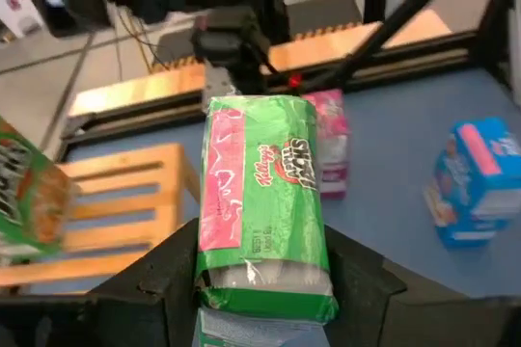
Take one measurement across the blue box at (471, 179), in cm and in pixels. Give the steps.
Physical span ≈ 9.2 cm
Opposite edges: (446, 143), (505, 227)
Apparent span = √((505 - 446)² + (227 - 143)²) = 103 px
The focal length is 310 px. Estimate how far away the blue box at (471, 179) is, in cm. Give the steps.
Depth = focal length × physical span / apparent span = 310 × 9.2 / 103 = 27.7 cm
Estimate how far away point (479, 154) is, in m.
0.26
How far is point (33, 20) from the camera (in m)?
3.13
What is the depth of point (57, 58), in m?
2.71
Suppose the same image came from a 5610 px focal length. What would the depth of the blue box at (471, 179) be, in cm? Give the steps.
Depth = focal length × physical span / apparent span = 5610 × 9.2 / 103 = 501.1 cm
